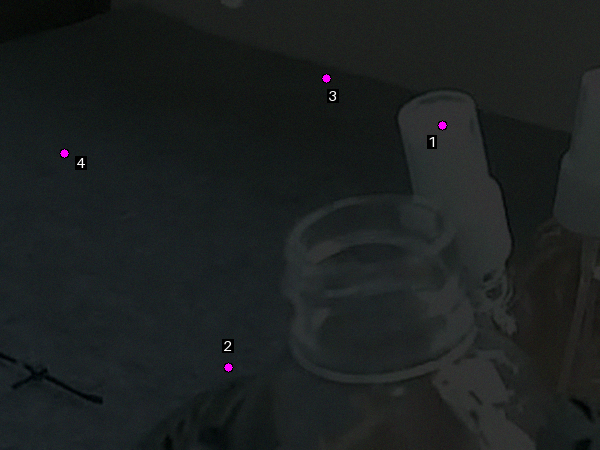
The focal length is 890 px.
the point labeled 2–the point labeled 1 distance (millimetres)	194
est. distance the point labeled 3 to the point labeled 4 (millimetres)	180
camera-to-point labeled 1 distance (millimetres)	193
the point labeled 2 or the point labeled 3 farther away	point labeled 3
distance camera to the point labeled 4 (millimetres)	543
